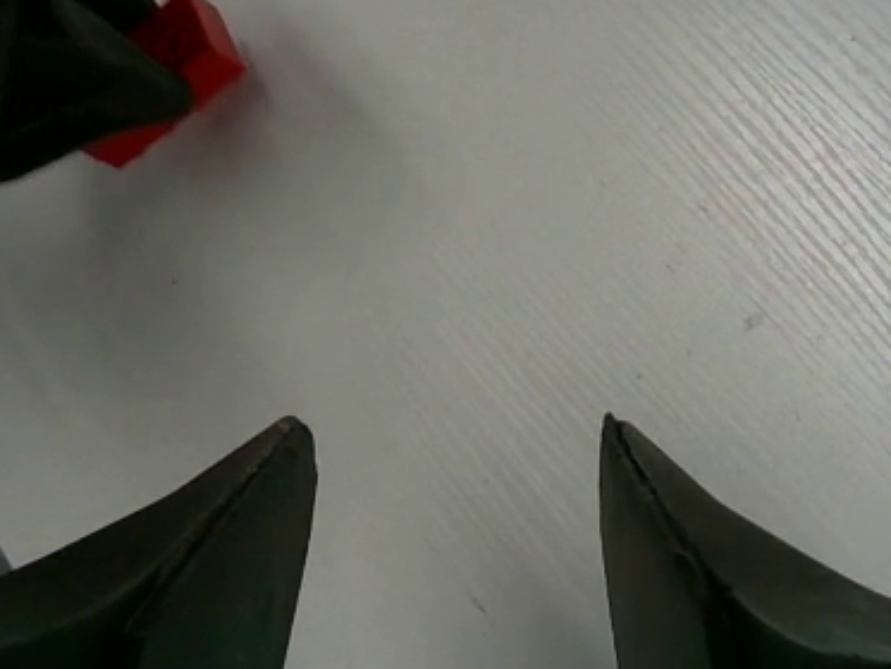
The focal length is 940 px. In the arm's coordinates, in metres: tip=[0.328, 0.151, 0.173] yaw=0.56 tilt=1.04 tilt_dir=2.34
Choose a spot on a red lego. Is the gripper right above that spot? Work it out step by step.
Red lego: pixel (189, 37)
Spot straight below the gripper: (639, 445)
Offset right in the image ≈ -0.148 m
Offset up in the image ≈ 0.140 m
Image right, in the arm's axes = (cos(yaw), sin(yaw)) = (cos(0.56), sin(0.56)) = (0.847, 0.531)
Image up, in the arm's axes = (-sin(yaw), cos(yaw)) = (-0.531, 0.847)
Move = offset right * image right + offset up * image up = -0.148 * (0.847, 0.531) + 0.140 * (-0.531, 0.847) = (-0.200, 0.040) m
Target = tip + move = (0.328, 0.151) + (-0.200, 0.040) = (0.128, 0.191) m
Length of the move = sqrt((-0.200)^2 + 0.040^2) = 0.204 m
Lined up (within 0.02 m)? 0.204 >= 0.02, so no
